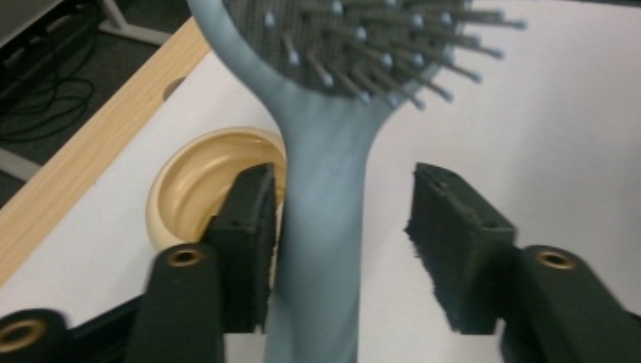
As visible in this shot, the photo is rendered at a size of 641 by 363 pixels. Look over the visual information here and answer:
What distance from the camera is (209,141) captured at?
0.244 metres

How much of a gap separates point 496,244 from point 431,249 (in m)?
0.020

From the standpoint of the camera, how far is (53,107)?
4.803 ft

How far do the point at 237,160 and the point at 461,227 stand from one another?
0.648 ft

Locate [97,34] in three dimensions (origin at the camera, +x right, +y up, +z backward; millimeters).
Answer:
(-1037, 684, -1712)

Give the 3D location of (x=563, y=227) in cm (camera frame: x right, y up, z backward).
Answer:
(18.2, -3.4, -28.8)

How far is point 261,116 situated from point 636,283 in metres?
0.328

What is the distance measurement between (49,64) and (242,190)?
200.3 centimetres

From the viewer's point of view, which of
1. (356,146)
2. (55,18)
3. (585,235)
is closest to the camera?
(356,146)

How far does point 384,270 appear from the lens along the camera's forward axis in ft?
0.932

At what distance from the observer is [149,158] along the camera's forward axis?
369 millimetres

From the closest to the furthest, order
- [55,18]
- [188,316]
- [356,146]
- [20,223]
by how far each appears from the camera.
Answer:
[188,316], [356,146], [20,223], [55,18]

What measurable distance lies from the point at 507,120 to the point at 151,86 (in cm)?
39.7

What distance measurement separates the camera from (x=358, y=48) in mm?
82

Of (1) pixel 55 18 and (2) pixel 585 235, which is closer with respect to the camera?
(2) pixel 585 235

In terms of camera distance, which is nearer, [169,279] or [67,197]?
[169,279]

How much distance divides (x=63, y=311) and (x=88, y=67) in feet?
5.334

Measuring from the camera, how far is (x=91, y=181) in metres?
0.386

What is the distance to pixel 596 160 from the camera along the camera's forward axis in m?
0.315

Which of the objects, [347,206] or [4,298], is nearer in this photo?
[347,206]

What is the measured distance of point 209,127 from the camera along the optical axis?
384mm

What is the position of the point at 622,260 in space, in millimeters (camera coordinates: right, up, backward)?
(211, -55, -270)

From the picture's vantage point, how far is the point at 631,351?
0.051 m
